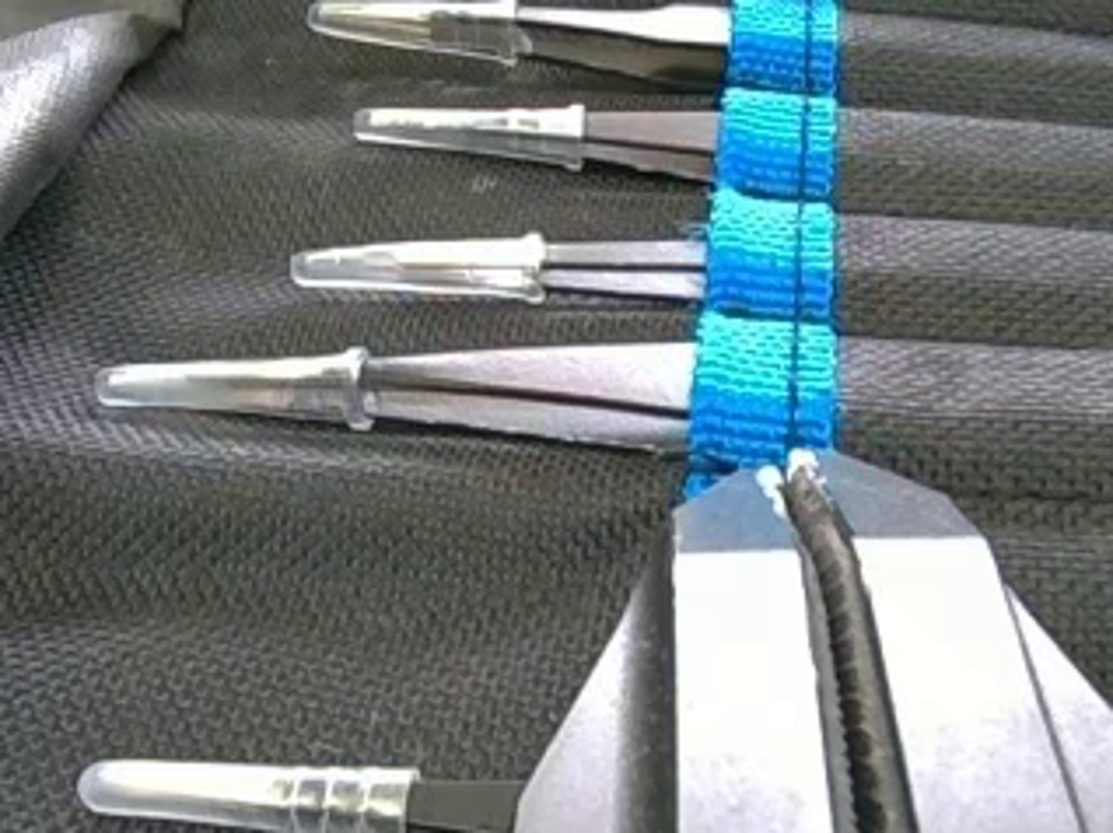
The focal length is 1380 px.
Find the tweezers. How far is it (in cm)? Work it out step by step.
Location: (575, 393)
Edge pixels: (99, 399), (687, 399)
Span in the image = 687 - 99 = 588 px
Physical span ~ 5.3 cm
Distance = focal length * physical span / span in the image = 1380 * 5.3 / 588 = 12.4 cm
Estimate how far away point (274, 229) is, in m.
0.14
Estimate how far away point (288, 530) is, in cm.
11.6
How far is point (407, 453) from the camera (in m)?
0.12
